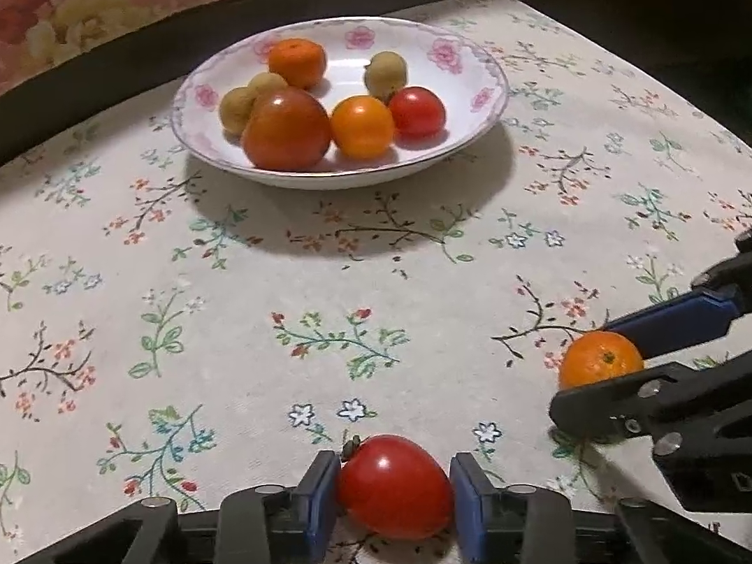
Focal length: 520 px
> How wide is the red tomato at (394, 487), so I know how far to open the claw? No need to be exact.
~3 centimetres
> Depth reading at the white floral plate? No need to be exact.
~29 centimetres
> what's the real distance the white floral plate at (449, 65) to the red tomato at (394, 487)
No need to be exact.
~26 centimetres
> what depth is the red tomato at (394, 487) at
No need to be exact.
~14 centimetres
